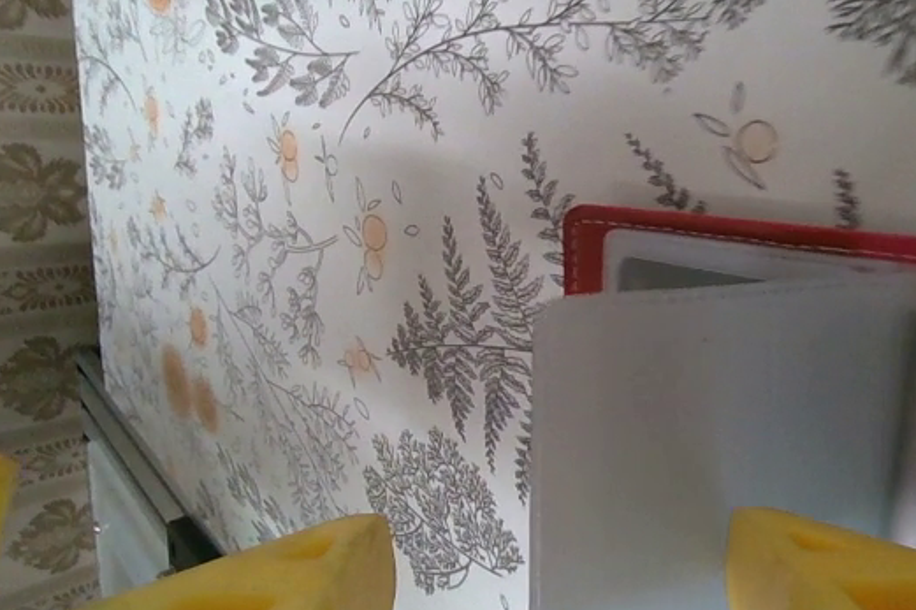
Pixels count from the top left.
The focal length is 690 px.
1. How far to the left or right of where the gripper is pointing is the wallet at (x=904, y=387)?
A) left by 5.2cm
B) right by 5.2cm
B
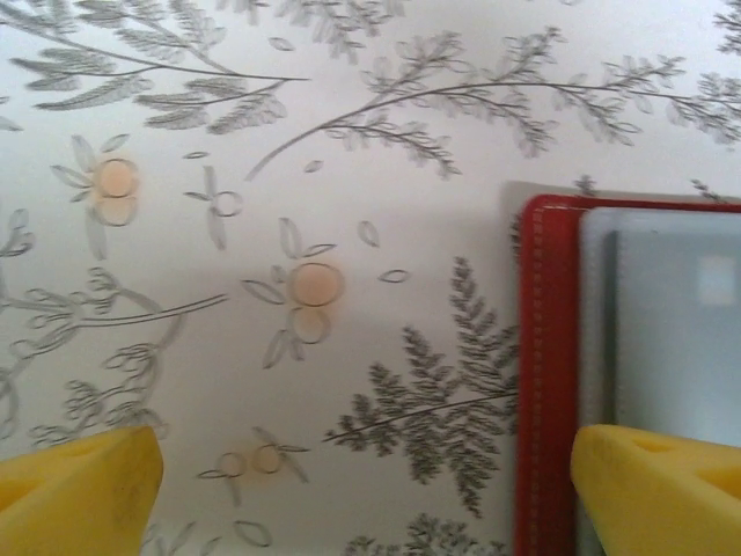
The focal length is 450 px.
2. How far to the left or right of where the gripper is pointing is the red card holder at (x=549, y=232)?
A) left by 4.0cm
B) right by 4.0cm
B
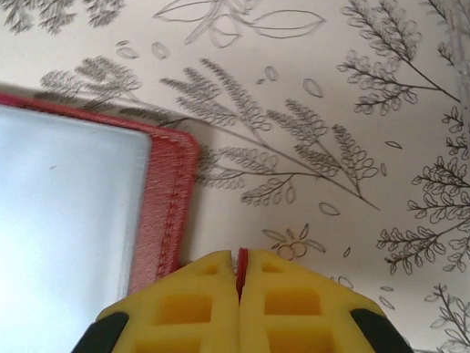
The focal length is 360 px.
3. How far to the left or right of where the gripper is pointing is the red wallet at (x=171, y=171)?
left by 2.0cm
